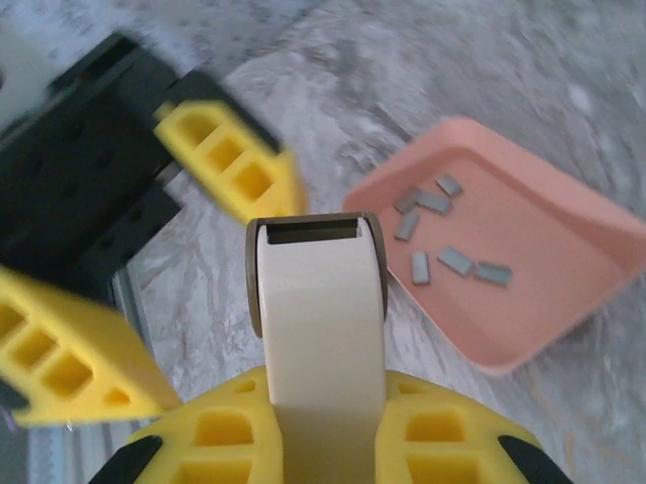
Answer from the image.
Seen from the camera, which is farther off, the point at (114, 435) or the stapler at (321, 303)? Answer: point at (114, 435)
Is the staples at (456, 261) nearer than 70 cm to the camera or not? Answer: Yes.
what is distance of the point at (282, 210) to the camera
I need it in centimetres. Just the number. Answer: 12.2
Of the point at (47, 410) and the point at (197, 17), which lies nearer to the camera? Answer: point at (47, 410)
How much more distant than the point at (285, 403) is the point at (305, 211) in centimetres? Just the number. Answer: 6.1
Depth to the point at (18, 30), please. I need it in centimetres. Just the number. Answer: 51.2
Say how far the stapler at (321, 303) is from the staples at (456, 261). I need it in centimetres. Just the number. Answer: 25.1
